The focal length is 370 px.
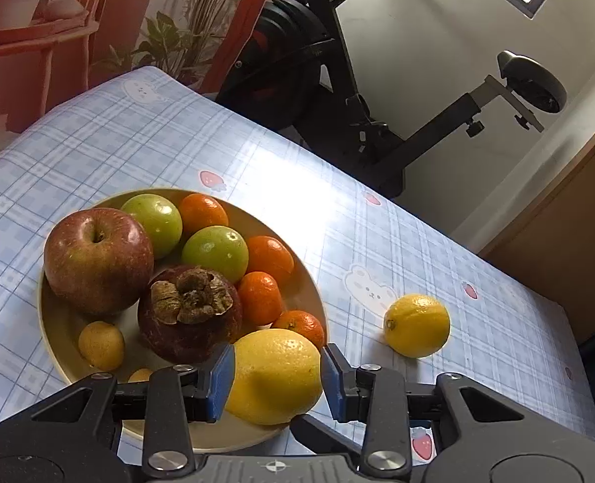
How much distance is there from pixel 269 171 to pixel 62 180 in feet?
0.707

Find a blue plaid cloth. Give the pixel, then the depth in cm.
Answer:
[136, 146], 32.5 cm

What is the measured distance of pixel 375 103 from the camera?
124.2 cm

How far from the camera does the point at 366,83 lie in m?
1.226

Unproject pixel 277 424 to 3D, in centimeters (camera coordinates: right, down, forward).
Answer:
(-1.0, 9.7, 18.0)

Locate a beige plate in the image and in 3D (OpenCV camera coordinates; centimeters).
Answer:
[59,325], at (-13.1, 4.5, 17.0)

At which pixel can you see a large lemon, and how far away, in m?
(275, 377), 0.166 m

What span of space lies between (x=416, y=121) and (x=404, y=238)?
2.990ft

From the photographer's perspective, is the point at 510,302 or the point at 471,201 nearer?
the point at 510,302

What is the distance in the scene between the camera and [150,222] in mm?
224

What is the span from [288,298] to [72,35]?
2.200 feet

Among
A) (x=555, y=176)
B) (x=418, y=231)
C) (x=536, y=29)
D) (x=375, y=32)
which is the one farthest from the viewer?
(x=375, y=32)

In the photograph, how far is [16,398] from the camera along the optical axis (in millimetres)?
147

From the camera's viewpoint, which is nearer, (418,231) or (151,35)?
(418,231)

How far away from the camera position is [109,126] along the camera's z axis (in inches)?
12.88

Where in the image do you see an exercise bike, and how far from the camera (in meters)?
[334,77], 1.001 meters

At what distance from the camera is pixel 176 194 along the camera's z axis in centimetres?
27.2

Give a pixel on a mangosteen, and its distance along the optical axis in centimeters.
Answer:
[190, 312], 17.3 centimeters

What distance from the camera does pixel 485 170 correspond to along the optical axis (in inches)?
45.10

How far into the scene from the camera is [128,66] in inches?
28.50

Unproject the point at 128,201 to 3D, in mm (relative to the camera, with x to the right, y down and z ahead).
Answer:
(-112, -28, 229)

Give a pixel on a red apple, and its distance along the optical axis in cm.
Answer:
(99, 260), 16.8 cm

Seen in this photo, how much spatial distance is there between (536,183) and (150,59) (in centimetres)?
95.3
